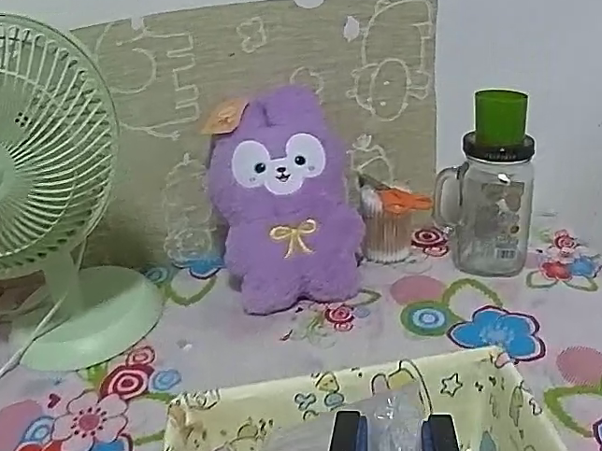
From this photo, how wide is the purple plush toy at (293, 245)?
123 mm.
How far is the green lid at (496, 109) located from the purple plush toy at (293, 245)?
229 mm.
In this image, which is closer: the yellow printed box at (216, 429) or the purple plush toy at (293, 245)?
The yellow printed box.
